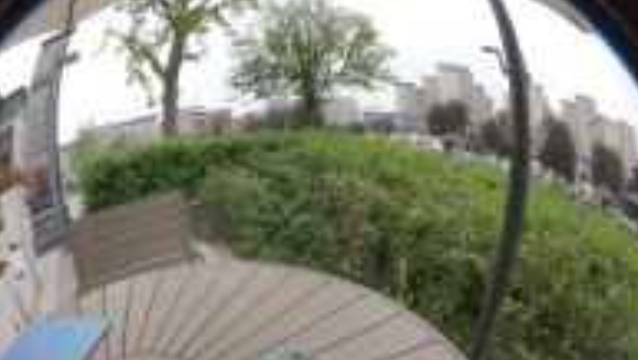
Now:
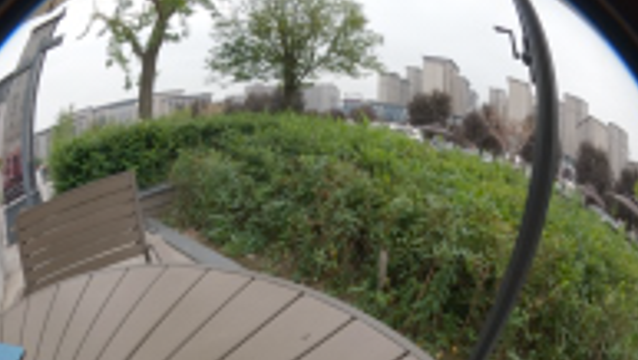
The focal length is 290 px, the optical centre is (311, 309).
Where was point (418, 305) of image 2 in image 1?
[434, 307]
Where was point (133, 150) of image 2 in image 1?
[163, 167]
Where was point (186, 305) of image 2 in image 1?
[247, 289]
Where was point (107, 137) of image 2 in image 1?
[136, 154]
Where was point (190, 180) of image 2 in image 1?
[220, 196]
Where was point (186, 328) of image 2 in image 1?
[250, 302]
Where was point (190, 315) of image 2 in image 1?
[251, 295]
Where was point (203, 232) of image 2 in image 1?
[235, 246]
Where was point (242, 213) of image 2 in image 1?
[272, 227]
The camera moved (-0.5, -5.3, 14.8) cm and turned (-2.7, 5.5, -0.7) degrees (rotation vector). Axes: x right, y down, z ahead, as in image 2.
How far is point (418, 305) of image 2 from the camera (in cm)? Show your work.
In image 1: (434, 307)
Lens distortion: too large to triangulate
Estimated depth ≈ 132.3 cm
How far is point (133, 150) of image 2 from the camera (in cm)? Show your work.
In image 1: (163, 167)
Lens distortion: too large to triangulate
Estimated depth ≈ 238.1 cm
